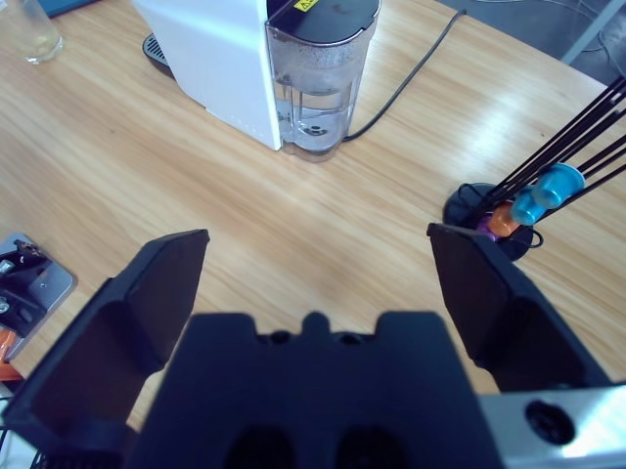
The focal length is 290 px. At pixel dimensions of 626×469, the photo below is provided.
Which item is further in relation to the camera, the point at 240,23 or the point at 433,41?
the point at 433,41

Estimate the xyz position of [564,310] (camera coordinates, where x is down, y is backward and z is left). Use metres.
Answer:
(0.075, -0.341, -0.290)

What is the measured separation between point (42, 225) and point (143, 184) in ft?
0.418

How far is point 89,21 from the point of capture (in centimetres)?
46.5

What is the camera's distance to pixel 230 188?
0.375 meters

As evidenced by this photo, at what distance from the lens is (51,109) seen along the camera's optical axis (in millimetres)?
404

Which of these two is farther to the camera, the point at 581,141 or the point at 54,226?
the point at 54,226

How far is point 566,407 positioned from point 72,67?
0.644 meters

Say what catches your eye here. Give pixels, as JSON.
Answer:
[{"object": "black cable", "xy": [405, 83]}]

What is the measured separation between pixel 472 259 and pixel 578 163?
466 millimetres

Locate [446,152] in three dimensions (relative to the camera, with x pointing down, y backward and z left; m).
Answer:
(-0.132, -0.405, -0.176)

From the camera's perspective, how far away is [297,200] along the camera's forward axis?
0.373 meters

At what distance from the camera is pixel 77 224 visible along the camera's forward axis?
1.151ft

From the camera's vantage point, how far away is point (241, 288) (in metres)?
0.333

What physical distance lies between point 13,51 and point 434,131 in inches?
27.13

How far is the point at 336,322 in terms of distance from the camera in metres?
0.326

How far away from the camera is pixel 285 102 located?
311mm

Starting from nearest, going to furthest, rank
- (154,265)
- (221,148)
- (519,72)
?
(154,265), (221,148), (519,72)
